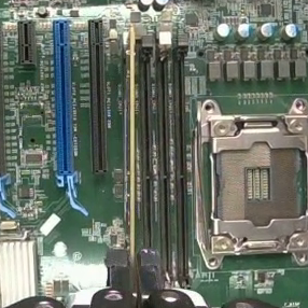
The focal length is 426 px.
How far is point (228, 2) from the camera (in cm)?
26.0
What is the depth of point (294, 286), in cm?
26.4
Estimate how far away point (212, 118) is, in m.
0.26
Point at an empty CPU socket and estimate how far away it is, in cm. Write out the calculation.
Pixel: (258, 183)
Edge pixels: (254, 116), (259, 255)
Apparent size = sqrt((259 - 254)^2 + (255 - 116)^2) = 139 px
True size: about 8.5 cm
Distance from the camera = focal length * true size / apparent size = 426 * 8.5 / 139 = 26.1 cm
